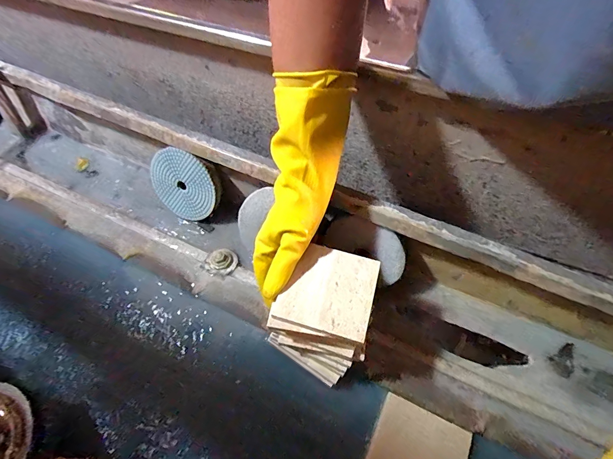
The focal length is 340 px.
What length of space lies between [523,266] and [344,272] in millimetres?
192

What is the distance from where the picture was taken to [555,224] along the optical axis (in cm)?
46.9

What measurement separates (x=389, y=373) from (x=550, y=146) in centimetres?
32.6

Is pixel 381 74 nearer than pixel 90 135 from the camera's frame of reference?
Yes

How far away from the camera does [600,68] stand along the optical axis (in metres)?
0.185

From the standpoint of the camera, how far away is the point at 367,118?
0.445 metres

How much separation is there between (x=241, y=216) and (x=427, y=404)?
1.117 feet

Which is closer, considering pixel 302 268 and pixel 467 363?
pixel 302 268

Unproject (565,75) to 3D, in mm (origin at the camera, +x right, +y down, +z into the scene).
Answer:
(156, -93, 205)

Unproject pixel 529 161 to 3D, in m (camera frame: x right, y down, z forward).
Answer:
(0.267, -0.081, 0.406)

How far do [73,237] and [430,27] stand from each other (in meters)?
0.544

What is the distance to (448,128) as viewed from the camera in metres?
0.412

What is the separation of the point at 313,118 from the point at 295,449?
14.33 inches

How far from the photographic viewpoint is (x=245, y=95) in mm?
505

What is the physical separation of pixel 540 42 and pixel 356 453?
409mm

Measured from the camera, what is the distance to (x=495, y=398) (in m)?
0.409

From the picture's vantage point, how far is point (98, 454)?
372 mm

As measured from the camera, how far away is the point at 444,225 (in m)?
0.394

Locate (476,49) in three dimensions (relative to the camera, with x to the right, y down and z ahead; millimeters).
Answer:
(127, -135, 253)

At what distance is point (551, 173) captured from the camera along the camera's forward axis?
407 millimetres

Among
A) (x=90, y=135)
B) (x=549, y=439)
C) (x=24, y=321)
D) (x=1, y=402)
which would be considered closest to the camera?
(x=1, y=402)

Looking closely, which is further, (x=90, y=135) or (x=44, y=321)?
(x=90, y=135)

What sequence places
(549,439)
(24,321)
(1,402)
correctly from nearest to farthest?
1. (1,402)
2. (549,439)
3. (24,321)
